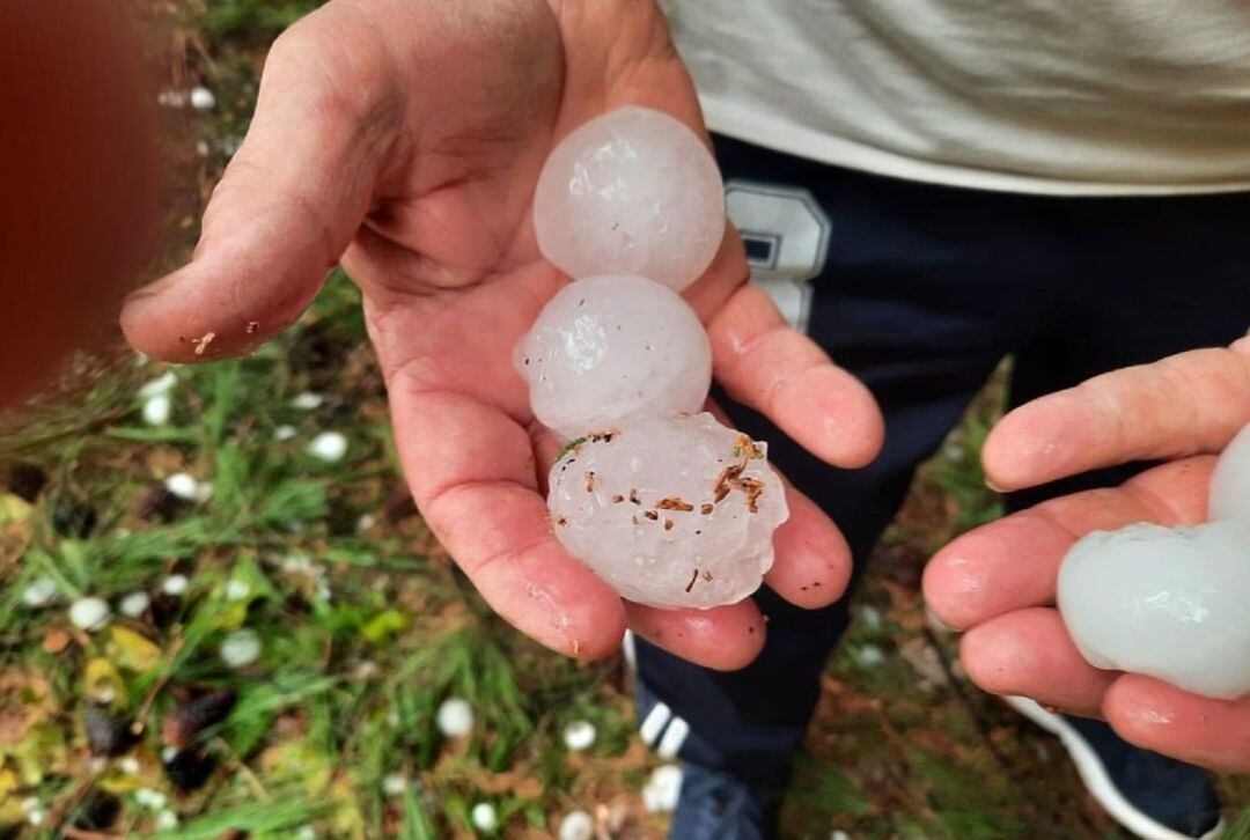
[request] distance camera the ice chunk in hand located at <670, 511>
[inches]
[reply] The ice chunk in hand located at <670, 511> sits about 14.5 inches away.
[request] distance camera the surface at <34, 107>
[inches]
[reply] The surface at <34, 107> sits about 11.2 inches away.
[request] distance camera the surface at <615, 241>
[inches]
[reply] The surface at <615, 241> sits about 16.3 inches away.
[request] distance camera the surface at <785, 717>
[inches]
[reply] The surface at <785, 717> sits about 19.5 inches away.
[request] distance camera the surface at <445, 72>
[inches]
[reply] The surface at <445, 72> sits about 14.8 inches away.
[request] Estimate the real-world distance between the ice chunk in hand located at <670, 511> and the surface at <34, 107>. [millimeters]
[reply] That's roughly 151 millimeters.
